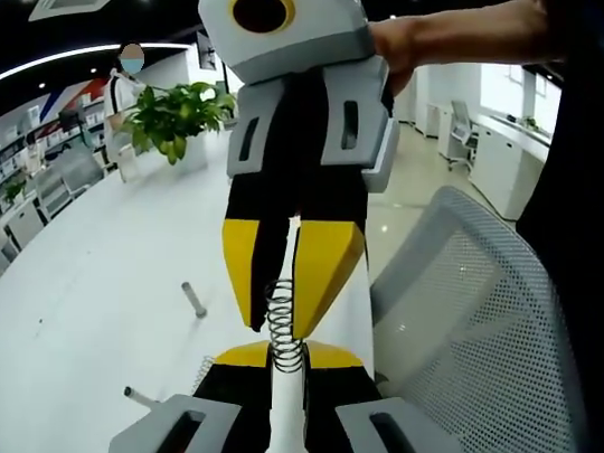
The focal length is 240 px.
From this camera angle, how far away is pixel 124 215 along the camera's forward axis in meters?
0.520

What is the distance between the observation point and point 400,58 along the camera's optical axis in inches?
5.04

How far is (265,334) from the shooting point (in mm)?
252

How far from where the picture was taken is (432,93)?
3.465 metres

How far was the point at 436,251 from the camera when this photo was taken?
0.743ft

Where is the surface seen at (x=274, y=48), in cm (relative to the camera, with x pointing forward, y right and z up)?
(8.8, -1.2, 8.4)

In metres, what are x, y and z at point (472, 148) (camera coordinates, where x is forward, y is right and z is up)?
(2.177, 2.038, 0.945)

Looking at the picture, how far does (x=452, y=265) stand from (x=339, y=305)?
144 mm

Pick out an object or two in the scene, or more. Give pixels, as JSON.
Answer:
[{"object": "spring", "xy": [284, 326]}]

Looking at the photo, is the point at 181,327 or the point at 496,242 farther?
the point at 181,327

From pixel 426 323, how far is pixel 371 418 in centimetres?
23.4

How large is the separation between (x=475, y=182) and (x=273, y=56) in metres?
2.806

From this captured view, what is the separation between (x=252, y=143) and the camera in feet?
0.356

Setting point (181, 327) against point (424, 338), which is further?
point (181, 327)

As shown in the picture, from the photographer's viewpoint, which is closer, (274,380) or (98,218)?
(274,380)

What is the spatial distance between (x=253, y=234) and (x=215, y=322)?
224mm

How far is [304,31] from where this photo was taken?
78 millimetres

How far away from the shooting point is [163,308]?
0.281 metres
